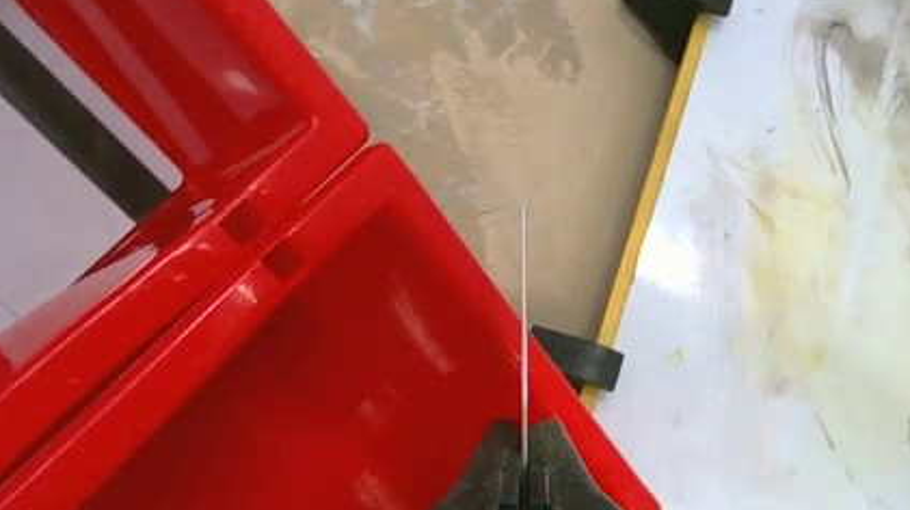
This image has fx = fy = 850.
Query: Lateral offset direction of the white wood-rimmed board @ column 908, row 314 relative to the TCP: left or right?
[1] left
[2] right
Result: 2
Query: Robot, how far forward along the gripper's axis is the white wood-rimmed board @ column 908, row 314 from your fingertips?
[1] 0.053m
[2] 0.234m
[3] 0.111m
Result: 3
